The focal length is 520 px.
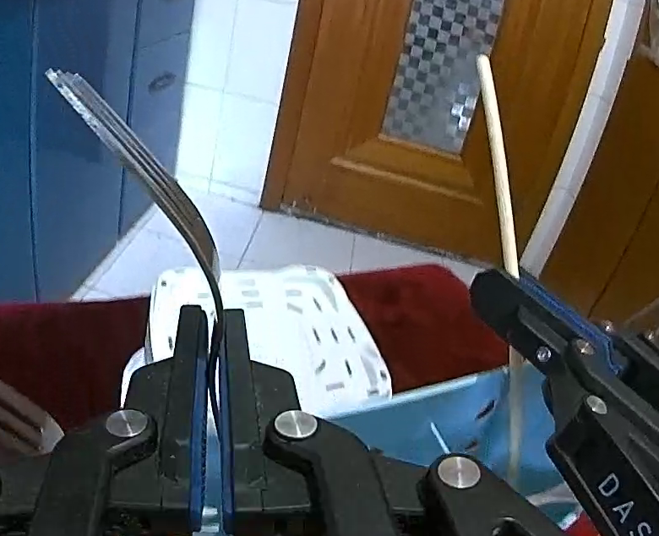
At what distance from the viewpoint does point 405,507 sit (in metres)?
0.074

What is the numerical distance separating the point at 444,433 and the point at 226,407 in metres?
0.130

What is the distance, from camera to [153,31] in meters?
1.066

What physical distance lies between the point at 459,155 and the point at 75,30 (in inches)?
44.62

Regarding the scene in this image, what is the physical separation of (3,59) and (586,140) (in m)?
1.476

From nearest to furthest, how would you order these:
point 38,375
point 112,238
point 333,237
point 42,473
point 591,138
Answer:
point 42,473, point 38,375, point 112,238, point 591,138, point 333,237

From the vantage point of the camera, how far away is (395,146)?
1503mm

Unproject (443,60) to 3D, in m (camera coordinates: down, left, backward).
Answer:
(-0.563, -0.341, -1.359)

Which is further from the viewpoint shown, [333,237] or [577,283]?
[333,237]

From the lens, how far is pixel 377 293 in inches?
17.81

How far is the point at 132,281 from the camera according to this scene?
122.2 centimetres

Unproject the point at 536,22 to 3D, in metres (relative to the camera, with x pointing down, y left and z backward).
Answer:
(-0.643, -0.612, -1.257)

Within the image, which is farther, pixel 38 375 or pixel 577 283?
pixel 577 283

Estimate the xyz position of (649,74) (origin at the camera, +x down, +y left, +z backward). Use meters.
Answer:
(-0.427, -0.829, -1.060)

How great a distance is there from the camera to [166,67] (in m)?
1.232

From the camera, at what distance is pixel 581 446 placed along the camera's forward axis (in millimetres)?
112

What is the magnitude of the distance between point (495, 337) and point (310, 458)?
39.6 centimetres

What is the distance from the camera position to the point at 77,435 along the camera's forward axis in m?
0.073

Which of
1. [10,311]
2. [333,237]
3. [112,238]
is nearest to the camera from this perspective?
[10,311]

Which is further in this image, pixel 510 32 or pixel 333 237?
pixel 333 237

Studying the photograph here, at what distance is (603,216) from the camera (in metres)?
1.223

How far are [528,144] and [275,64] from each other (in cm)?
78.7

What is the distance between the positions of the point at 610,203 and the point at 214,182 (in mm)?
1190
